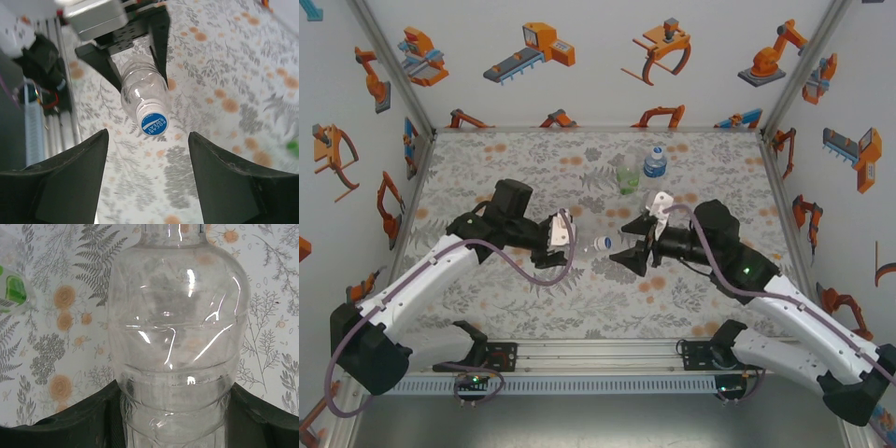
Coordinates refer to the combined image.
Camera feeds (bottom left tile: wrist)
(1) Fingertips to the green-label bottle seen at x=3, y=291, what's the distance? Roughly is fine.
Solution: 12 in.
